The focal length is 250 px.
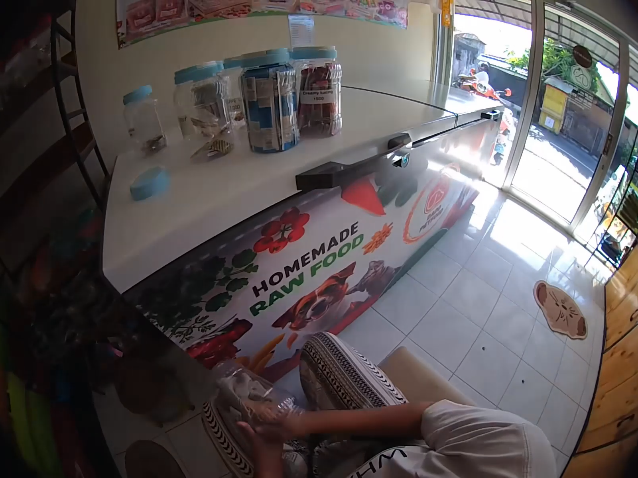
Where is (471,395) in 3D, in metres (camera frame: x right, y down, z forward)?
(0.638, 0.670, 0.728)

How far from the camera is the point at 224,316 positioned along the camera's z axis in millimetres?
475

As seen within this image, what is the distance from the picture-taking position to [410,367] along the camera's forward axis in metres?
0.527

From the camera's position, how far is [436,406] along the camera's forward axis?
1.024ft

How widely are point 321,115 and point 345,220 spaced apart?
253 mm

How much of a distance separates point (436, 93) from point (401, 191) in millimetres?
2159

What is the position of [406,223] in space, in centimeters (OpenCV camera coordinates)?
(31.8, -5.7, 84.7)

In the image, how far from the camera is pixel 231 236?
0.393 m

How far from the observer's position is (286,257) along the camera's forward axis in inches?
20.31

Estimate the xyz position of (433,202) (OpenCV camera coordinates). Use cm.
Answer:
(48.5, -15.4, 95.1)

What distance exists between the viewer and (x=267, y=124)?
403mm

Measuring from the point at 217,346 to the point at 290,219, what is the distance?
0.353 metres

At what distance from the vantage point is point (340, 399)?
45.1 centimetres

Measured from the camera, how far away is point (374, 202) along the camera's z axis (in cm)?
63.0

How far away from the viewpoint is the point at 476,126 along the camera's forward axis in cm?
94.0

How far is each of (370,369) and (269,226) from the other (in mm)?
394

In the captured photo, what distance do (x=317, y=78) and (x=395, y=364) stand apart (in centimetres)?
68.2
